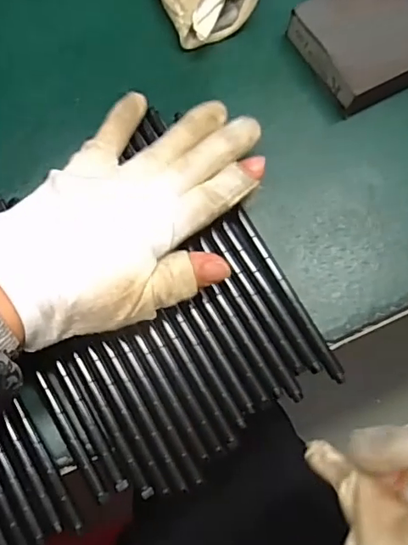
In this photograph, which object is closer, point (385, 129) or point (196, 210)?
point (196, 210)

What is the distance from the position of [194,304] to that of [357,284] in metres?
0.092

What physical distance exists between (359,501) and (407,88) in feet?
0.802

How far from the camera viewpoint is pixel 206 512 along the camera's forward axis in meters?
0.462

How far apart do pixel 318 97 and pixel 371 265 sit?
109 millimetres

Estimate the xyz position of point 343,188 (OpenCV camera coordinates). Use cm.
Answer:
(8.2, -5.0, 31.4)

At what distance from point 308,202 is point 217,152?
65 millimetres

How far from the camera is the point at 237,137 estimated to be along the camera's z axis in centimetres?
28.8

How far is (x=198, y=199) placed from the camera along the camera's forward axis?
0.271 meters

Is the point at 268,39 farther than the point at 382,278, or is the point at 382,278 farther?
the point at 268,39

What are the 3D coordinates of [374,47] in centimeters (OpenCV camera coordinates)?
(10.1, -13.4, 31.3)

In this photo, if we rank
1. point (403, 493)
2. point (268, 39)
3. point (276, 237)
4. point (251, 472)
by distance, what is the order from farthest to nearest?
point (251, 472) → point (268, 39) → point (276, 237) → point (403, 493)

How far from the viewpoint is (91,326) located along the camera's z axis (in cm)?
24.3

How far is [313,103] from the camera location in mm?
326

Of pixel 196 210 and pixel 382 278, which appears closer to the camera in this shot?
pixel 196 210

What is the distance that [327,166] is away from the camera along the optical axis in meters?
0.317

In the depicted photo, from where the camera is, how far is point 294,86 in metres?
0.328

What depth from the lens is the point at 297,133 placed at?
0.322 meters

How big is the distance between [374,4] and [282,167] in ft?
0.383

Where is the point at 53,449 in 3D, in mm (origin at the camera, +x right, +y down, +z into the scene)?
(-75, 87, 267)

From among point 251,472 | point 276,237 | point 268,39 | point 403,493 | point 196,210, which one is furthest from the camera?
point 251,472

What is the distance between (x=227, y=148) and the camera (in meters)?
0.284

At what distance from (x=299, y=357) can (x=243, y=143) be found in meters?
0.117
